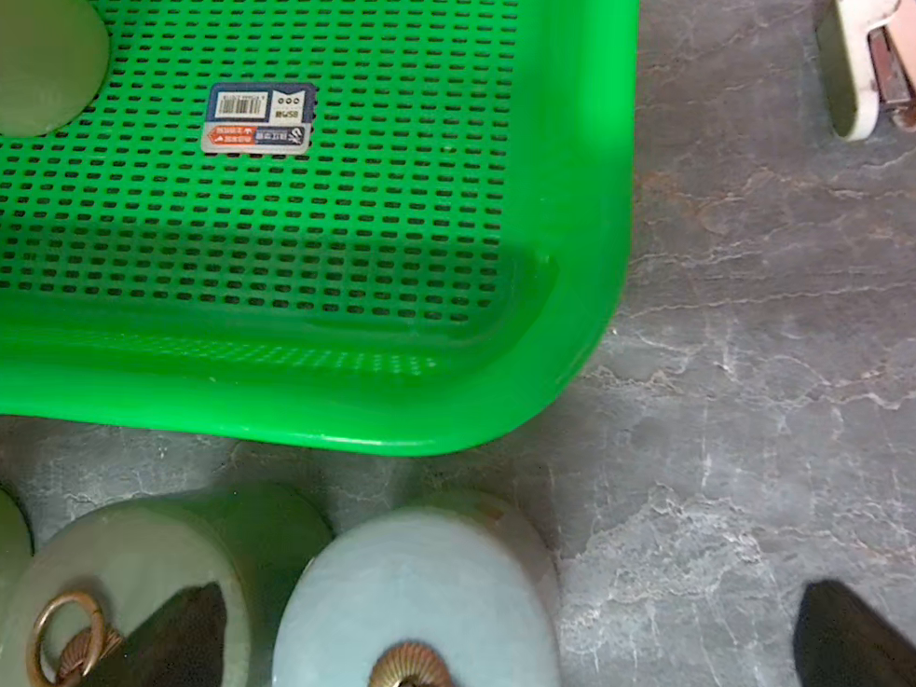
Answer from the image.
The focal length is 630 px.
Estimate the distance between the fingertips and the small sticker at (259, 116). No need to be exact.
I'd put it at 11 inches.
